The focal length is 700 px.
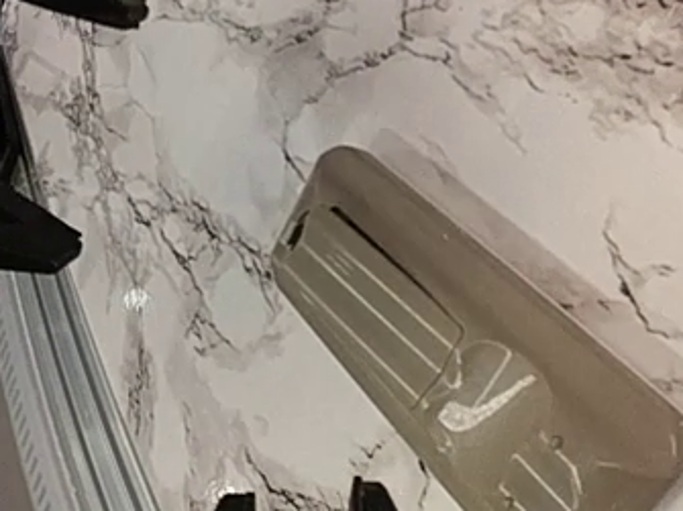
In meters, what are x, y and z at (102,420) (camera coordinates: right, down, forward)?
(-0.114, 0.083, 0.323)

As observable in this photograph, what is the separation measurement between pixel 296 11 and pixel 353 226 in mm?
107

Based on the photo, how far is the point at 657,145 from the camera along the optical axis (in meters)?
0.145

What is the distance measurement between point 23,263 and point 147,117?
20.2 centimetres

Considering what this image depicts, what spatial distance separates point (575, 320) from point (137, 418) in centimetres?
20.9

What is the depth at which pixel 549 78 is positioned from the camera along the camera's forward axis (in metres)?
0.168

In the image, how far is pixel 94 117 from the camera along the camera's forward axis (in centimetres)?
37.7

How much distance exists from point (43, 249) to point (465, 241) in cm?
9.6

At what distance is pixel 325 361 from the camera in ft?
0.710

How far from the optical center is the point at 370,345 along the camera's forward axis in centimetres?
17.4

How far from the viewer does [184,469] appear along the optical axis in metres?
0.266

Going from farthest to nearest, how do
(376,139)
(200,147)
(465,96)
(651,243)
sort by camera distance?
(200,147), (376,139), (465,96), (651,243)

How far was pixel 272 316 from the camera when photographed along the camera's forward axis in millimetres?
237

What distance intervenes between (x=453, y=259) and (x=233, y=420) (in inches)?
4.76

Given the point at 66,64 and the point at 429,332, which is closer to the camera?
the point at 429,332

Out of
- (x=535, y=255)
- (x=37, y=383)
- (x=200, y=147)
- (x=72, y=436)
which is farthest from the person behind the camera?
(x=37, y=383)

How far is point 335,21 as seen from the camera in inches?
9.11

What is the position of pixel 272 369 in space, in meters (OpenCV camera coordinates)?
(-0.023, 0.038, 0.234)

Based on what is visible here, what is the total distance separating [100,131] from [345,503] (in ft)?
0.841

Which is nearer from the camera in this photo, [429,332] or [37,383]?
[429,332]

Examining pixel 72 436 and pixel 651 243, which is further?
pixel 72 436

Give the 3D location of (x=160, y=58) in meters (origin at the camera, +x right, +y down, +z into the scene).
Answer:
(-0.088, -0.096, 0.325)

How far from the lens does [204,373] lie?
0.861 feet
